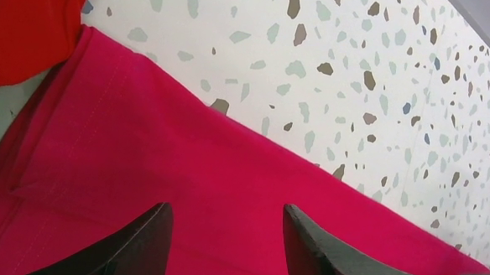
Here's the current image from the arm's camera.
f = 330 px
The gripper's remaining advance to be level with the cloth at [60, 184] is 2.8 cm.
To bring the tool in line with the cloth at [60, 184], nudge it left.
